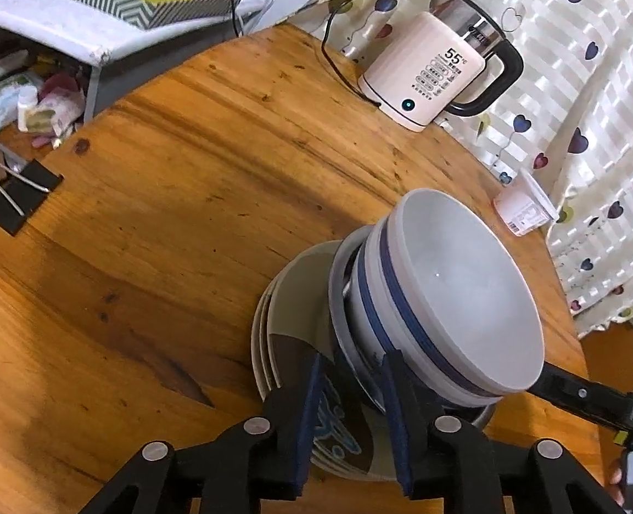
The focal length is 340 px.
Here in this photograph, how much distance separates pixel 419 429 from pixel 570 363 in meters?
0.526

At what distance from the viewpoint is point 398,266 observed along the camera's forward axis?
121 millimetres

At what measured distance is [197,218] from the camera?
20.5cm

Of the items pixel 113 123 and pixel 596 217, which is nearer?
pixel 113 123

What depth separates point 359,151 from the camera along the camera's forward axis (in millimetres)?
369

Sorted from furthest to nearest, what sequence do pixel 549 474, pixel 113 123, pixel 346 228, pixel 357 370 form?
pixel 346 228 → pixel 113 123 → pixel 357 370 → pixel 549 474

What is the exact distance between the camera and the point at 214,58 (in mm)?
325

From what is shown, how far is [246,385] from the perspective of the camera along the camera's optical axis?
0.164 m

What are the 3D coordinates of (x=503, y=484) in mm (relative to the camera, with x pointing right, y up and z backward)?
(42, -53, -56)

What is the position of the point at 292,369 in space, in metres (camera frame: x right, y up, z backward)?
(-0.011, -0.051, -0.148)

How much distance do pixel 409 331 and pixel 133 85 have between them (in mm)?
461

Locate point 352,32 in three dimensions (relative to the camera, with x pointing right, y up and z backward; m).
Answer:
(0.062, 0.459, -0.572)

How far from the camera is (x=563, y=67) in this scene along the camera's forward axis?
0.509 meters

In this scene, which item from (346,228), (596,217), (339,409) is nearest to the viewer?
(339,409)

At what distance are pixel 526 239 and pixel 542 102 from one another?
342mm

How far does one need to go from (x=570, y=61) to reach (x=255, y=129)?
28.16 inches

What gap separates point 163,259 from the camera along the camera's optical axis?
0.583ft

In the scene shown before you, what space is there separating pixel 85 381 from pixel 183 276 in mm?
81

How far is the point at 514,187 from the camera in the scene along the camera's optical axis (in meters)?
0.512

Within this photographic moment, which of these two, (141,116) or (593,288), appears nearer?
(141,116)

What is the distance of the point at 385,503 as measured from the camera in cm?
15.8

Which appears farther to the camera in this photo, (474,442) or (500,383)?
(500,383)

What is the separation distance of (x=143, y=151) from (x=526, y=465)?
0.261 metres
